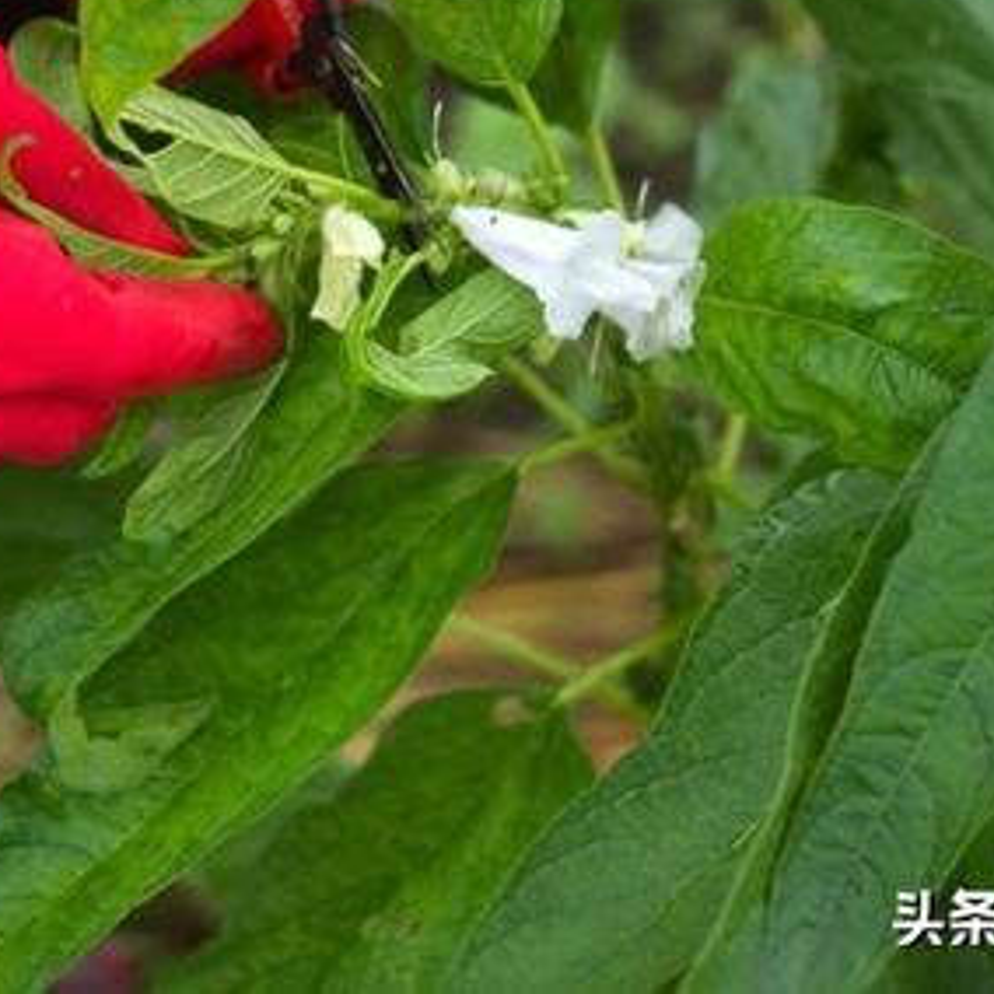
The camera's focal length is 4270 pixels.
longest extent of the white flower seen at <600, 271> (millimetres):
53
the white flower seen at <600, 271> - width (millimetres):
27
